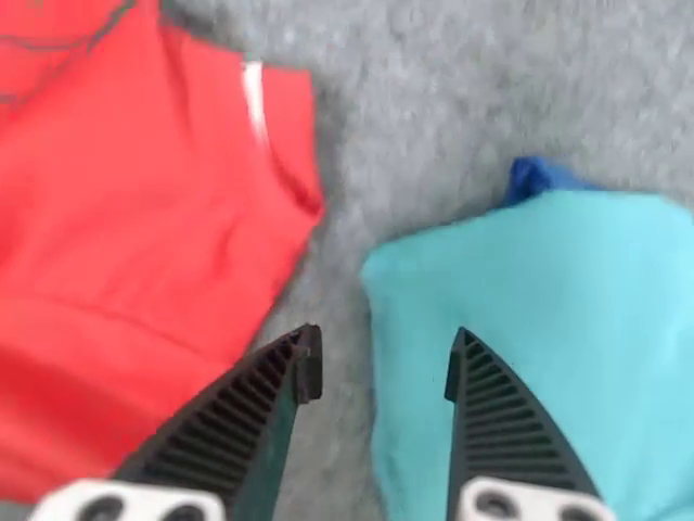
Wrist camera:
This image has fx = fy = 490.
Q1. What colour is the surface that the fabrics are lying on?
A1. The surface is grey.

Q2. Along the viewing direction, how far away is the point near (537, 177) in m? Round it. Digits only.
A2. 0.21

Q3. Give the depth of pixel (154, 394) relative to the camera. I need it in m. Round it. Digits only.
A3. 0.20

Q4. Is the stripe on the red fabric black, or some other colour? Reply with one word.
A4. White

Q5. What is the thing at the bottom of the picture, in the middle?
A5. It is a gripper with two dark, ridged fingers.

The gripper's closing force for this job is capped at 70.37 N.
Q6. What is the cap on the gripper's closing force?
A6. The closing force is capped at 70.37 N.

